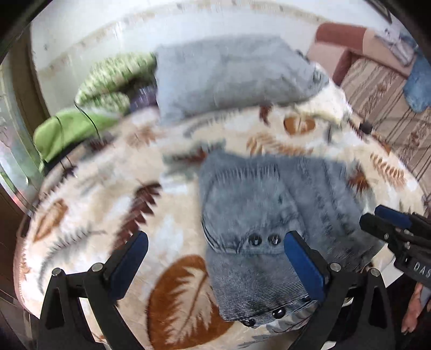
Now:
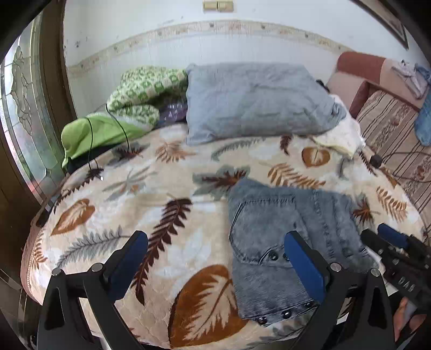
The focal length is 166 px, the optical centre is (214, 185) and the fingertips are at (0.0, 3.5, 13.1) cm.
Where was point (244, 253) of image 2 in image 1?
[217, 240]
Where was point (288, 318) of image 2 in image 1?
[283, 317]
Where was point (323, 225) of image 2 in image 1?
[315, 197]
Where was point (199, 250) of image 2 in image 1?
[170, 240]
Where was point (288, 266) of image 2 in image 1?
[276, 252]
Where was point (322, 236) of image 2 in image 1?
[316, 210]
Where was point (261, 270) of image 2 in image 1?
[241, 260]
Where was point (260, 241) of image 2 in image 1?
[237, 222]
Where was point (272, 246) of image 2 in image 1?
[252, 227]
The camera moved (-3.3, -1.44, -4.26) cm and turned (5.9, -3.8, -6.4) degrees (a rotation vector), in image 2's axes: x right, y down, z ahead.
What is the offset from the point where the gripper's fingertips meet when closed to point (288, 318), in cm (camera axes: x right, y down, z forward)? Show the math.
Match in image 1: (283, 317)
Lens distortion: too large to triangulate
Estimated depth ≈ 13.6 cm
Right of the camera ≈ 9.0 cm
Down from the camera ≈ 16.2 cm
From the fingertips = (right, down, depth) - fingertips = (9.0, 16.2, 13.6) - (0.0, 3.5, 13.1) = (9.0, 12.7, 0.5) cm
Between the fingers? no
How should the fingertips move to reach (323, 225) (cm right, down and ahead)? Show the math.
Match in image 1: (315, 197)
Lens distortion: too large to triangulate
Estimated depth ≈ 22.1 cm
Right of the camera ≈ 17.5 cm
Down from the camera ≈ 6.5 cm
From the fingertips = (right, down, depth) - fingertips = (17.5, 6.5, 22.1) - (0.0, 3.5, 13.1) = (17.5, 3.0, 9.0) cm
Between the fingers? no
